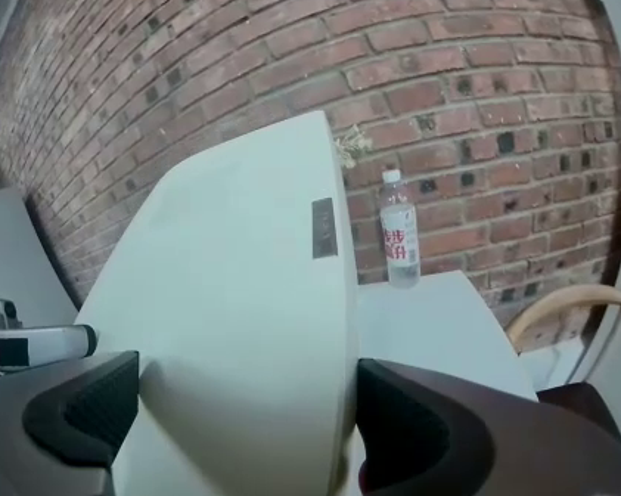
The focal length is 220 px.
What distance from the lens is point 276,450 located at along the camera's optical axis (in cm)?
5.0

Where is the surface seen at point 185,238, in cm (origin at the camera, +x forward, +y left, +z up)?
(11.0, 6.9, 0.6)

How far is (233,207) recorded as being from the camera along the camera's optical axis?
0.115 m

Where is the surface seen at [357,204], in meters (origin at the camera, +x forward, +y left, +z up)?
(0.462, -0.097, 0.088)

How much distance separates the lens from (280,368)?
0.066 metres

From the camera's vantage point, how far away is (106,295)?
103 millimetres

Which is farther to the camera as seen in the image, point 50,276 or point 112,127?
point 50,276

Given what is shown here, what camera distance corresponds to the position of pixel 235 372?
0.219 feet

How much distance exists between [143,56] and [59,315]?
1.227m

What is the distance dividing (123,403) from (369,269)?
0.504m

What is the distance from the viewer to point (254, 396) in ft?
0.200

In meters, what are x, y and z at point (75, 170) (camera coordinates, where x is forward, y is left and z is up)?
(0.488, 0.801, 0.295)

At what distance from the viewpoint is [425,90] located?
1.188 feet

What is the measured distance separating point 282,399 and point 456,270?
0.508 metres

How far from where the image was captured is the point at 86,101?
38.9cm

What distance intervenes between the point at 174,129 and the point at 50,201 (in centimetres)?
83.3

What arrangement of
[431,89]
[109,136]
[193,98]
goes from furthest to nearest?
[109,136] → [193,98] → [431,89]

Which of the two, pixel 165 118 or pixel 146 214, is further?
pixel 165 118

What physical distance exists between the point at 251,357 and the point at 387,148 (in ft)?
1.458

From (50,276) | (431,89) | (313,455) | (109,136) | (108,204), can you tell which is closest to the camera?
(313,455)

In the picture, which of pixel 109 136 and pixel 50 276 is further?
pixel 50 276

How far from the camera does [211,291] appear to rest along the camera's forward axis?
9.0cm

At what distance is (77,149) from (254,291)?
90.4 centimetres
